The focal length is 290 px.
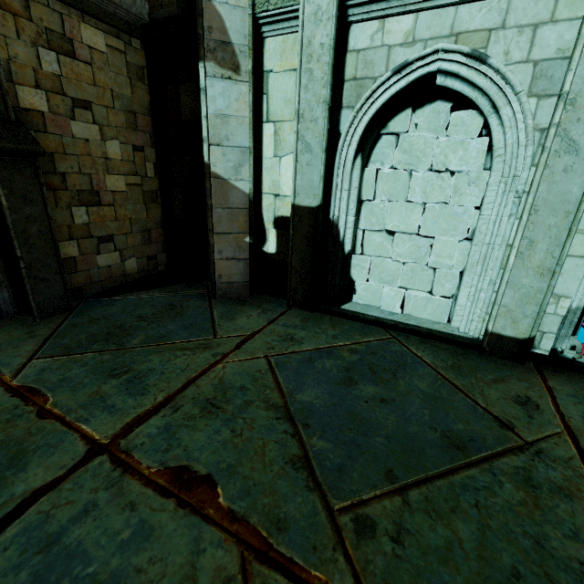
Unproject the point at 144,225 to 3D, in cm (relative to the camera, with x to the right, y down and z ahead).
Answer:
(-337, -151, 668)

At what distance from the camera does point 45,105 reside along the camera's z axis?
468cm

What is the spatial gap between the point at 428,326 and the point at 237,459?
3.93 meters

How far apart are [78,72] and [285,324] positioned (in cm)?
558

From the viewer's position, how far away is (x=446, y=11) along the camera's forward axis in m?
3.85

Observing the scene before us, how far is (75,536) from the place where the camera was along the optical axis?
80.1 inches

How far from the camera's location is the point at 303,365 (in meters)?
4.05

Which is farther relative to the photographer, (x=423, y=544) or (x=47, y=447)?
(x=47, y=447)

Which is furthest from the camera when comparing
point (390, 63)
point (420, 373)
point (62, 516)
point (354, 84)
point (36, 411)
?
point (354, 84)

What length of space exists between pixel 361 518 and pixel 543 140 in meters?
4.85

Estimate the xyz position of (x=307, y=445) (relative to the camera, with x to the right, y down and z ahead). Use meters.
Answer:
(0.15, 1.48, 2.82)

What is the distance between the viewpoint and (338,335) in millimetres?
4910

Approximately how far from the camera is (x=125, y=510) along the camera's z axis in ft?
7.24

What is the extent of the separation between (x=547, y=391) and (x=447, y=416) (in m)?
1.62

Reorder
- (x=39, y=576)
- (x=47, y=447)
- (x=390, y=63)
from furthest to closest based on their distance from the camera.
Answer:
(x=390, y=63) → (x=47, y=447) → (x=39, y=576)

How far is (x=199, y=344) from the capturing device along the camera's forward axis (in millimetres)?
4434

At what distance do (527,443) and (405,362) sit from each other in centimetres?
156

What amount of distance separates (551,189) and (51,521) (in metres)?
5.97

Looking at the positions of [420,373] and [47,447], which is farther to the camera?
[420,373]

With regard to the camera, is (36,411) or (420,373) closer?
(36,411)

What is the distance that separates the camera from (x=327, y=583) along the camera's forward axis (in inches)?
73.0

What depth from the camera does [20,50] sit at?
4.30 m

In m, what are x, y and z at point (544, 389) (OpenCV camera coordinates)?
(3.30, 1.27, 3.81)
